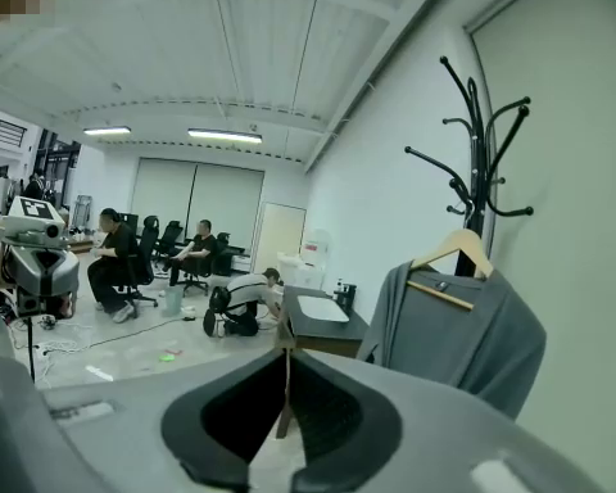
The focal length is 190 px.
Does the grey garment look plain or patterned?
Plain, with no visible pattern

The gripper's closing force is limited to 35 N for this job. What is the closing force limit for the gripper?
35 N

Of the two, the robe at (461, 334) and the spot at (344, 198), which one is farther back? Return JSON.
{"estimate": "spot at (344, 198)"}

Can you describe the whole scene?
A gripper with dark, curved jaws is in the foreground, and a grey garment hangs on a wooden hanger by a black coat stand on the right. Behind them, people sit on office chairs and another person crouches on the floor near a desk. Cables and small items lie on the pale floor under bright ceiling lights.

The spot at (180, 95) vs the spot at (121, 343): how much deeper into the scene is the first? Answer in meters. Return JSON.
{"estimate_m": 0.84}

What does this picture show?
It shows a white-walled workspace seen past a gripper, with a grey garment on a hanger at a black coat stand and several people in the background.

